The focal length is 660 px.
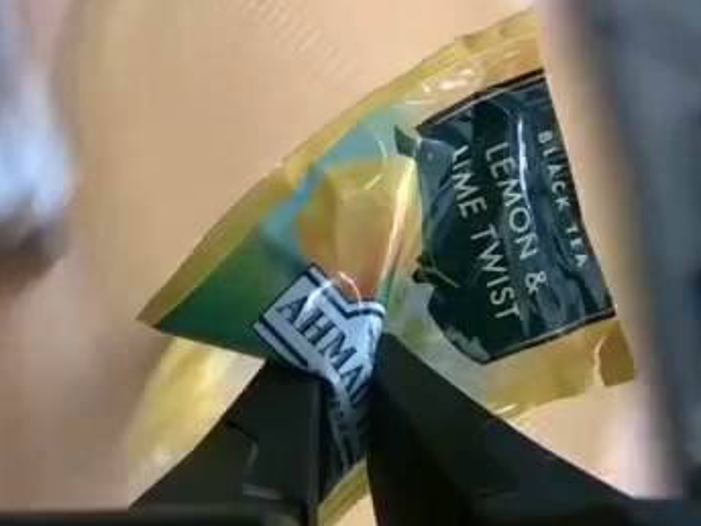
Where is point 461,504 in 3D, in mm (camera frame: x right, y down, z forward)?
(10, 22, 62)

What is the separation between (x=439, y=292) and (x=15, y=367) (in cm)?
14.5

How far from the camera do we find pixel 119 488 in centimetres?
20.4

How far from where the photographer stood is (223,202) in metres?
0.250

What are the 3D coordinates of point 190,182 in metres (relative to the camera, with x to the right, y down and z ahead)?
(-0.060, -0.030, 0.243)

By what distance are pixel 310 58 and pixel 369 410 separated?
0.764 ft

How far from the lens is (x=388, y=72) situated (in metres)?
0.330

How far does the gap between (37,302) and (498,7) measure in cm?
32.7

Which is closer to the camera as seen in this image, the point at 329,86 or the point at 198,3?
the point at 198,3

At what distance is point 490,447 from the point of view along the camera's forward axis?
70 mm

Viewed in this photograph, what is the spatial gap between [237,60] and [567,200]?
0.192 meters

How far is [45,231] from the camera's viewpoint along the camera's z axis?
204 millimetres

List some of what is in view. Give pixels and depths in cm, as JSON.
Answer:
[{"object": "yellow lemon-and-lime tea sachet", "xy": [455, 245], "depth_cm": 10.6}]

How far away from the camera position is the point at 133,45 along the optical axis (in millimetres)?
237

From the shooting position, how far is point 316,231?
0.094 metres

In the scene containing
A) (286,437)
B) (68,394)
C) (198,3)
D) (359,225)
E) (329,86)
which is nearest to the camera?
(286,437)

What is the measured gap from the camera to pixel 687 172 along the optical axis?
2.634 meters

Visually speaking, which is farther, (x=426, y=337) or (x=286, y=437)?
(x=426, y=337)
